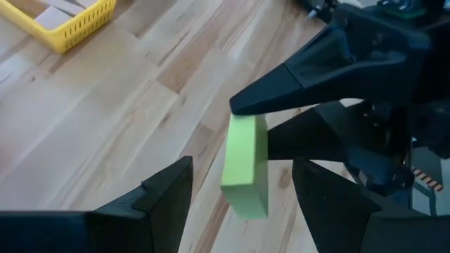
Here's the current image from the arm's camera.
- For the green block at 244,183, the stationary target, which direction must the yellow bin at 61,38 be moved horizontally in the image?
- Right.
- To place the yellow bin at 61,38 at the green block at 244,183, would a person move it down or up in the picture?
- Down.
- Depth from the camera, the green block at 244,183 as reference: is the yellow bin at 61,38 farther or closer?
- Farther.
